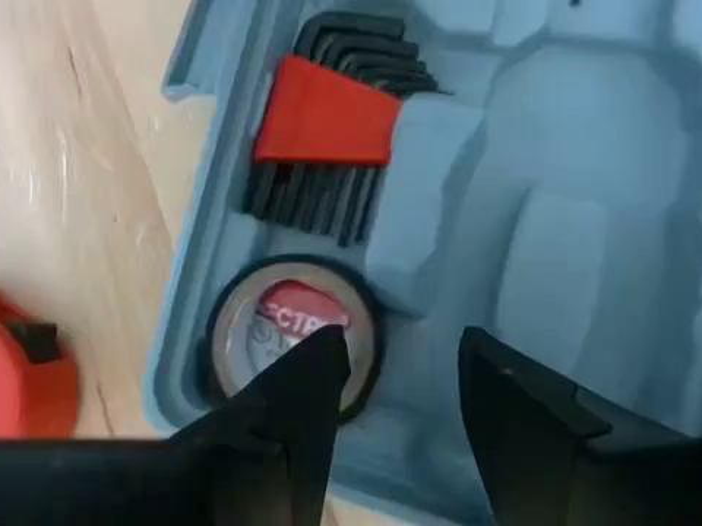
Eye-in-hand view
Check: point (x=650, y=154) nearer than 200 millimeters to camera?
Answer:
yes
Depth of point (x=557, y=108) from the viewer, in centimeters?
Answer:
It's roughly 12.2 centimeters from the lens.
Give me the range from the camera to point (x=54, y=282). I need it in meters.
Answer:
Estimated at 0.159 meters.
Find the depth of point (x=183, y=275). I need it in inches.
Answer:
Maybe 4.7 inches.
